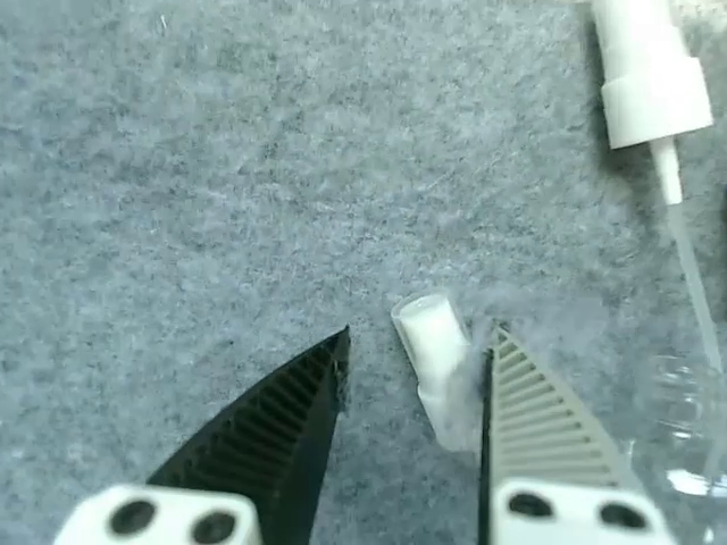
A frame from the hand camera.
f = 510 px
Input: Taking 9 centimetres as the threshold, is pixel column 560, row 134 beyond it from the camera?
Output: Yes.
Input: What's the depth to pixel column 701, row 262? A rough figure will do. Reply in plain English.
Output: It's about 14 centimetres away.
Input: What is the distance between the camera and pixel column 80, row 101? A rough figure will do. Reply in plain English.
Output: Roughly 14 centimetres.
